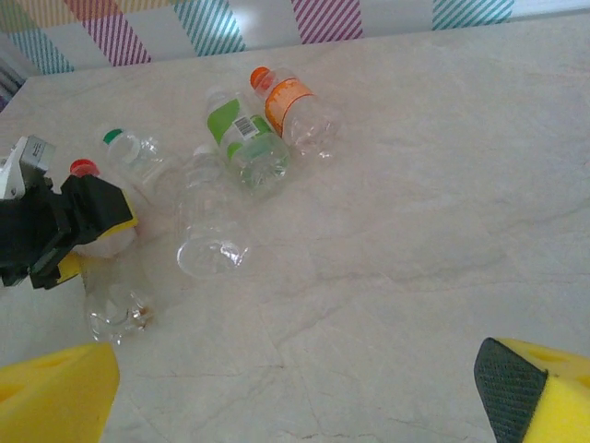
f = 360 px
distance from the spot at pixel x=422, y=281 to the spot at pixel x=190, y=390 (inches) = 8.4
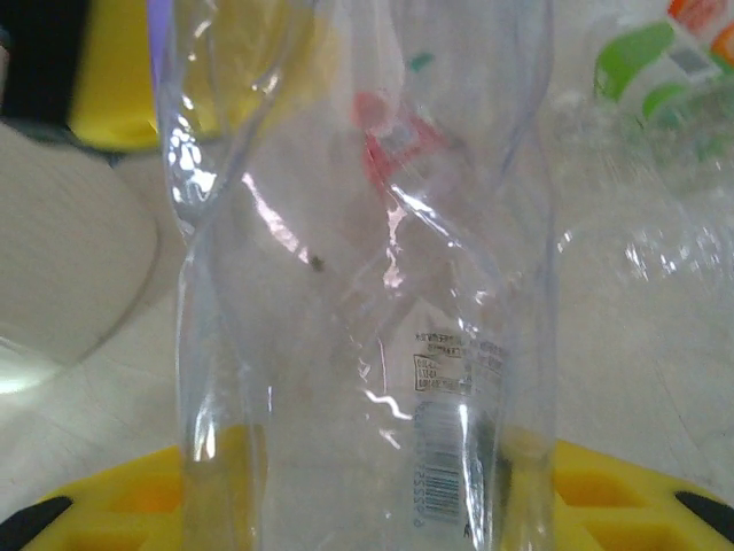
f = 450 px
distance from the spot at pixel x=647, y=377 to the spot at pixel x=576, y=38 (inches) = 12.4
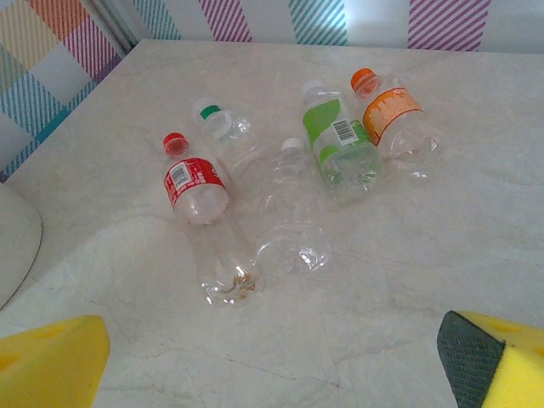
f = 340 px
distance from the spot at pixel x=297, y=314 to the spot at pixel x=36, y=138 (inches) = 25.3
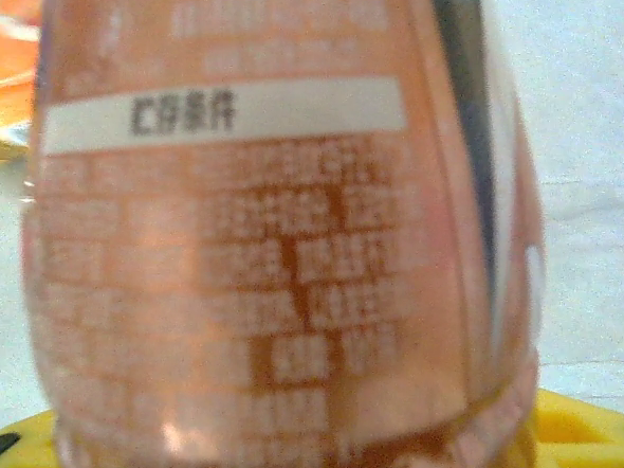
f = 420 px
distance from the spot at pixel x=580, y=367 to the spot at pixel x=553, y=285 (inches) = 1.4
